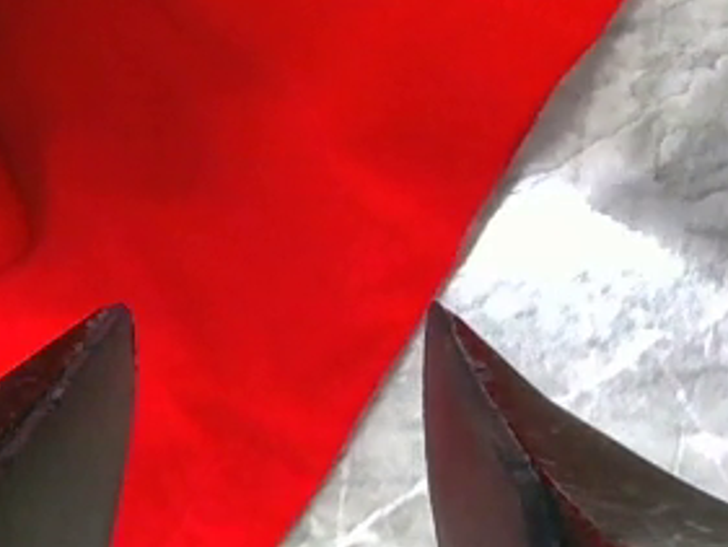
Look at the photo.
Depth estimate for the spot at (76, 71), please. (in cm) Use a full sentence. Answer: Seen from the camera, the spot at (76, 71) lies at a depth of 21.3 centimeters.
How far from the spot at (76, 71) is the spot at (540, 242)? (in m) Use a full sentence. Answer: The spot at (76, 71) lies at a distance from the spot at (540, 242) of about 0.105 meters.
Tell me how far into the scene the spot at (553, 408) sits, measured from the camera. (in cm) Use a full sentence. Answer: The spot at (553, 408) is at a depth of 10.7 centimeters.
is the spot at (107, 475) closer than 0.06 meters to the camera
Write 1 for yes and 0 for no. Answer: 0
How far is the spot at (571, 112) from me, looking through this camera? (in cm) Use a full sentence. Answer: The spot at (571, 112) appears at a camera distance of 16.7 centimeters.
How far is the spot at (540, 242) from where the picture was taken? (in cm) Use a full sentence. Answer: In this image, the depth of the spot at (540, 242) is roughly 17.8 centimeters.
